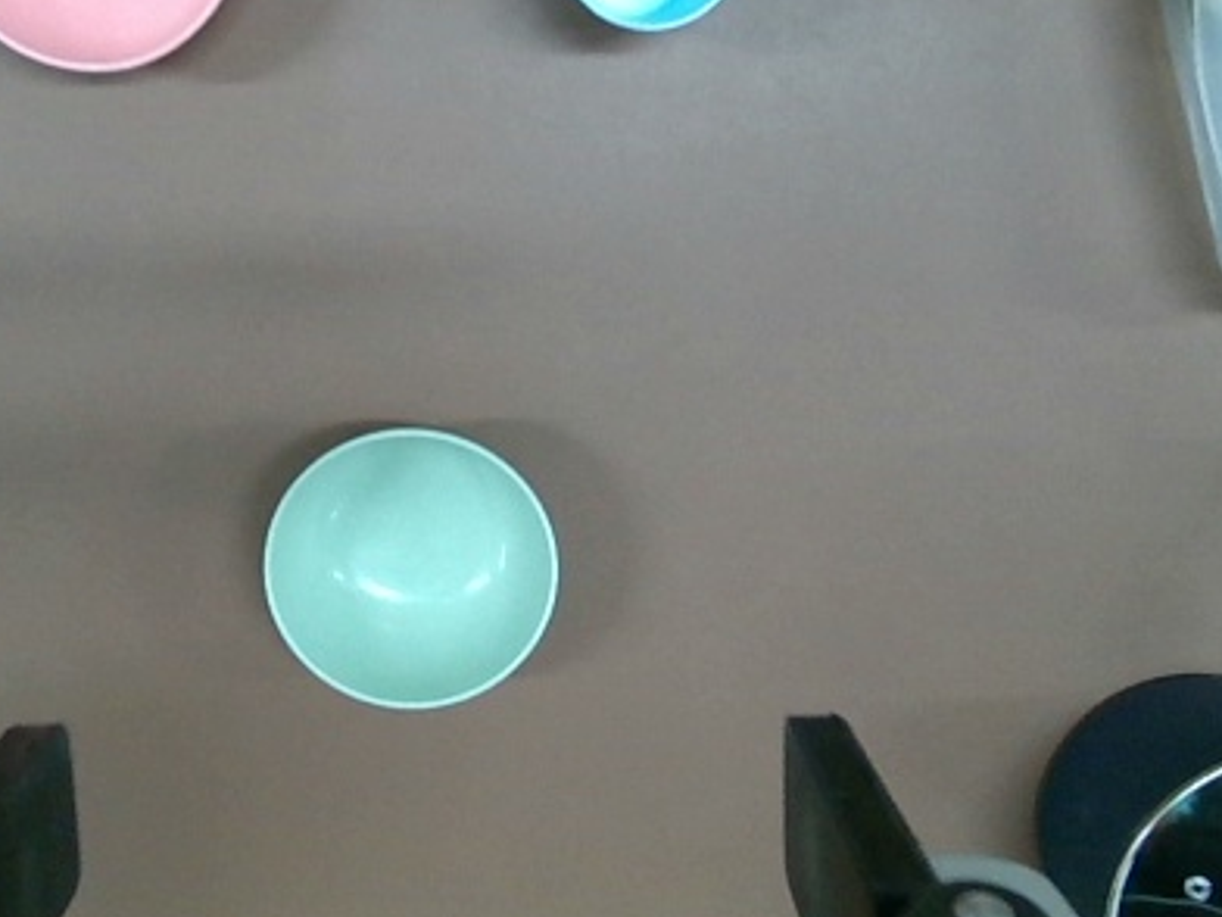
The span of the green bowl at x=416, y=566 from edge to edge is 6 inches.
